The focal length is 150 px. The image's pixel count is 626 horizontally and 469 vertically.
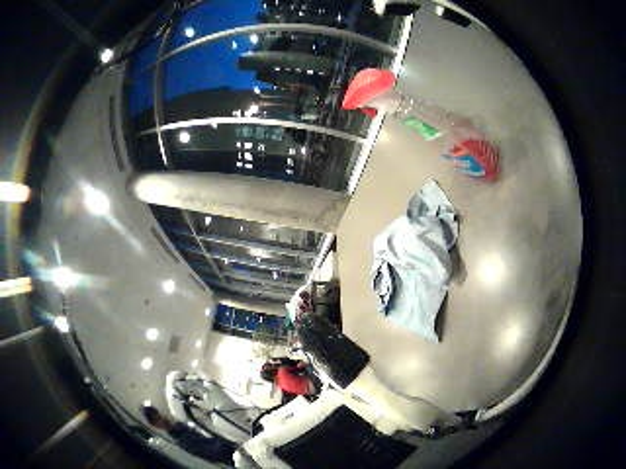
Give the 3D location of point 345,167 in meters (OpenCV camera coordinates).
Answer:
(0.514, -0.984, 2.115)

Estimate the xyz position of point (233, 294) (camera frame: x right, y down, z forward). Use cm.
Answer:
(-342.1, 275.3, 580.4)

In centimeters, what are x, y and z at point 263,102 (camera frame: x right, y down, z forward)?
(-68.3, -183.4, 161.1)

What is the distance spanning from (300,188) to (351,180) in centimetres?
75.1

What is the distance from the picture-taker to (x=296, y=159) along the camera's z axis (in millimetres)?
2573

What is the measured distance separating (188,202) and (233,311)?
6050 mm

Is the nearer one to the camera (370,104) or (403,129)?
(370,104)

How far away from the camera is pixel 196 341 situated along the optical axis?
12.177 feet

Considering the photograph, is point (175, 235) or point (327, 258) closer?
point (327, 258)

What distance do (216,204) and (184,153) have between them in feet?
6.756

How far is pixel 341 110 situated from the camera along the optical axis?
4.946 ft

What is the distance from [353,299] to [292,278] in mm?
4679

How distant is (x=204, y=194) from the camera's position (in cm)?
162.3

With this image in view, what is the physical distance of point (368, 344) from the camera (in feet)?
1.366

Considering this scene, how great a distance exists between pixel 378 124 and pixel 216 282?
6549mm

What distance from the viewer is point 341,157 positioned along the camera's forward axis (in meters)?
2.008

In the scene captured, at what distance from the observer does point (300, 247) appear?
3.788m

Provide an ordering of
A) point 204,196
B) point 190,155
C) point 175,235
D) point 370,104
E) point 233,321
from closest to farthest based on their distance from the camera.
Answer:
point 370,104 → point 204,196 → point 190,155 → point 175,235 → point 233,321

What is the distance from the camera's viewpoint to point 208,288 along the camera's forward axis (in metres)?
5.059

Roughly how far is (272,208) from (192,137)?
245.7 centimetres

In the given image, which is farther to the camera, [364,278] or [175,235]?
[175,235]

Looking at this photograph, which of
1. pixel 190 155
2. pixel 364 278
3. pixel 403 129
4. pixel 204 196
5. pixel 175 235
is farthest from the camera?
pixel 175 235

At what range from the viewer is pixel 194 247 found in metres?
3.623
